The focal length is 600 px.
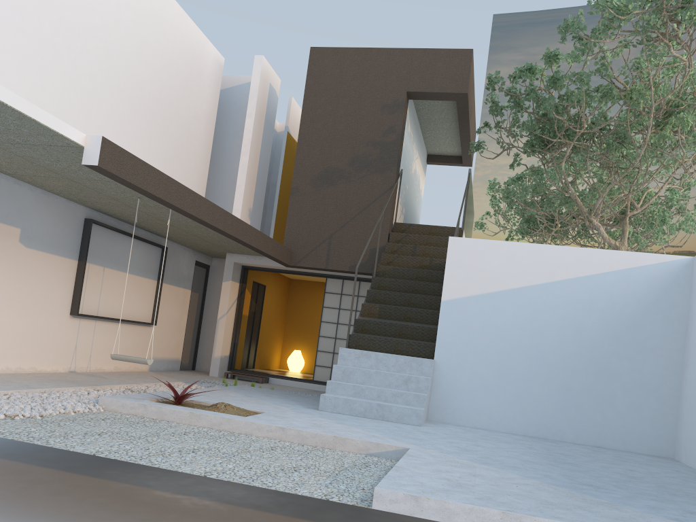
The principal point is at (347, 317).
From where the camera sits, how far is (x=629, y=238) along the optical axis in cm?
1431

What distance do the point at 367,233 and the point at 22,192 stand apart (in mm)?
4970

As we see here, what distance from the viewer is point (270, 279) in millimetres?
12403

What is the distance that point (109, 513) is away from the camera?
4.58 meters

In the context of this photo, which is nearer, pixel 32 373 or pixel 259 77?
pixel 32 373

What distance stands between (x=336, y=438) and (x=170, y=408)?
1.53 metres

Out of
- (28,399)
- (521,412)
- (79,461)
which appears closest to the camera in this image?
(28,399)

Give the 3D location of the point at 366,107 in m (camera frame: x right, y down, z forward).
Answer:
(0.30, -3.48, 9.92)

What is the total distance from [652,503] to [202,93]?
947 cm

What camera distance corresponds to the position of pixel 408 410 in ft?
21.3

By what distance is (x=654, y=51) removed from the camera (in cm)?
687

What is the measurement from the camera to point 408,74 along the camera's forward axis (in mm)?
9812

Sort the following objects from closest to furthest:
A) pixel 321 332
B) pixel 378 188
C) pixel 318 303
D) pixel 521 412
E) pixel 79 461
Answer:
pixel 79 461 → pixel 521 412 → pixel 378 188 → pixel 321 332 → pixel 318 303

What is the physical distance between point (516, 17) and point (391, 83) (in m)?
14.9

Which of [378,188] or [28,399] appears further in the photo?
[378,188]

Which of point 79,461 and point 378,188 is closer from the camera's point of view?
point 79,461

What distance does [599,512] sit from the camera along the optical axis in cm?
337

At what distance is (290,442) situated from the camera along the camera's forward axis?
5050 millimetres

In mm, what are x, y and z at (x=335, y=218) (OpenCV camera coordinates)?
(-207, -1634, 9887)

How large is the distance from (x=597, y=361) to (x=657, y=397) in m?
0.73

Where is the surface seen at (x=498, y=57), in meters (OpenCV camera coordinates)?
(5.49, -9.49, 21.89)

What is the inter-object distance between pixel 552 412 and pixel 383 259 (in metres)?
3.52

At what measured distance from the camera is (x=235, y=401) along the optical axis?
6.55 metres
